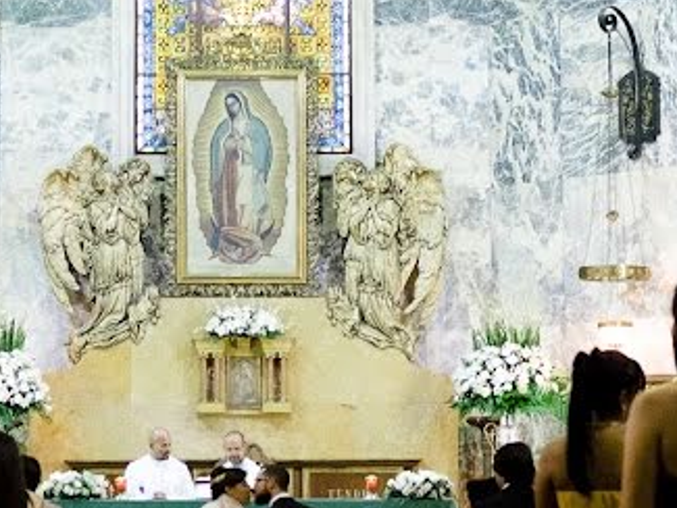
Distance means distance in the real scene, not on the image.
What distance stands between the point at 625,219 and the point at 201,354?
3.64 m

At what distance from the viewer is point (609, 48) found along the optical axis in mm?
19451

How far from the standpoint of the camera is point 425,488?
16.4 m

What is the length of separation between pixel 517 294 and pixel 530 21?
2300 millimetres

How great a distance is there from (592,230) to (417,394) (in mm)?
1968

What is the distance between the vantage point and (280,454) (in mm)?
19480

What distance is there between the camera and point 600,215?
763 inches

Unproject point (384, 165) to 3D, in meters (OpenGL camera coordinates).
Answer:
(0.39, 0.75, -20.28)

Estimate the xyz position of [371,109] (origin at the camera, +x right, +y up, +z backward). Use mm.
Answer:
(287, 1250, -20553)

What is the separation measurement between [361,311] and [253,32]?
283 centimetres

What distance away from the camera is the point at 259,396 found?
64.2 feet

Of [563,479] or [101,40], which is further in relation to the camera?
[101,40]

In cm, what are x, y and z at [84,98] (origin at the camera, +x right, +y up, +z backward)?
(-219, 134, -2042)

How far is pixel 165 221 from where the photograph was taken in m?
20.2

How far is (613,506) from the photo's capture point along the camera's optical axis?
711 centimetres

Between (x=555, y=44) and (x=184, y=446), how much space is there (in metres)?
4.53

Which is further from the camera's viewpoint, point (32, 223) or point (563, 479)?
point (32, 223)

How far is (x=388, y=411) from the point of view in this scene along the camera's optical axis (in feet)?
64.4

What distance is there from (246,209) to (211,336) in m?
1.21

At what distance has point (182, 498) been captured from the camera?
57.0 feet
